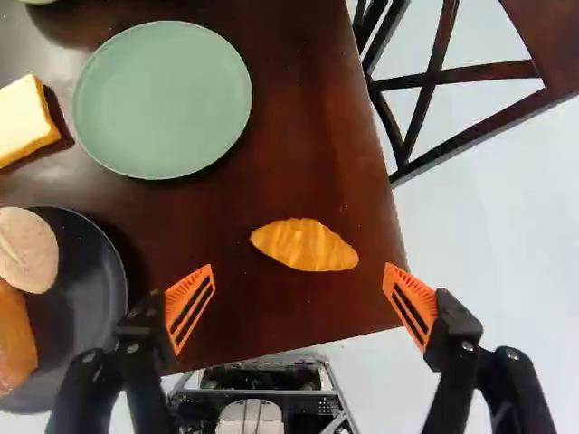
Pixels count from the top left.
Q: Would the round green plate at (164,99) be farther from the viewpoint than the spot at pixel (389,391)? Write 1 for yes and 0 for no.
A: 0
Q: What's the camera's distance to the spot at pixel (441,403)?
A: 81 mm
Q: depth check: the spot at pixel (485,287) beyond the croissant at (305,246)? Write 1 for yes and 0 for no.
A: 1
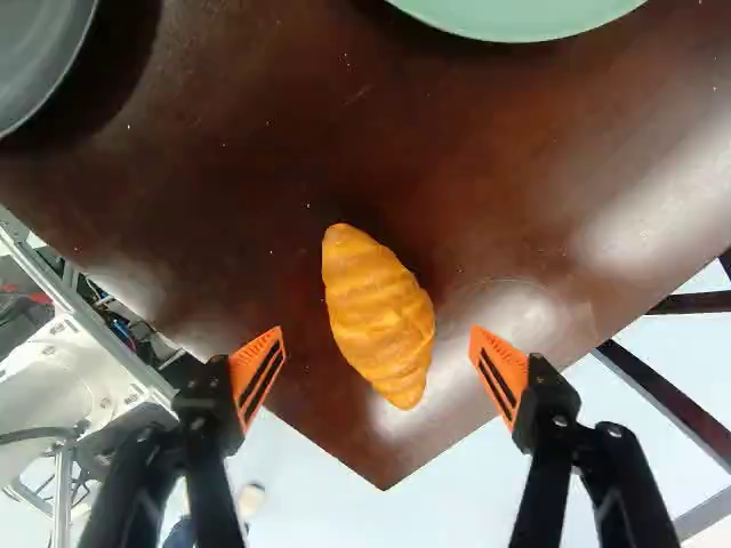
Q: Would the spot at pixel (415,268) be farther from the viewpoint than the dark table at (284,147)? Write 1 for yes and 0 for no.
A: 1
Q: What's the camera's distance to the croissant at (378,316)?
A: 161 mm
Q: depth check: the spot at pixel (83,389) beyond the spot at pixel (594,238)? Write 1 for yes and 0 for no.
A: 1
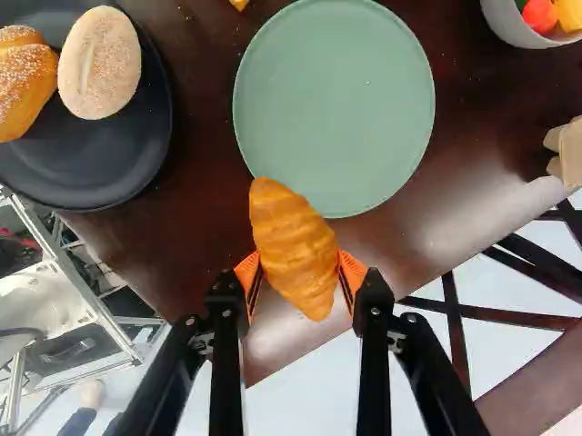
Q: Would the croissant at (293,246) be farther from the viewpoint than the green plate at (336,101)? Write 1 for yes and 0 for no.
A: 0
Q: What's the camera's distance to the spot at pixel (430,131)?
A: 285 mm
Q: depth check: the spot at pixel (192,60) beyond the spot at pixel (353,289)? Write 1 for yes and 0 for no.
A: 1
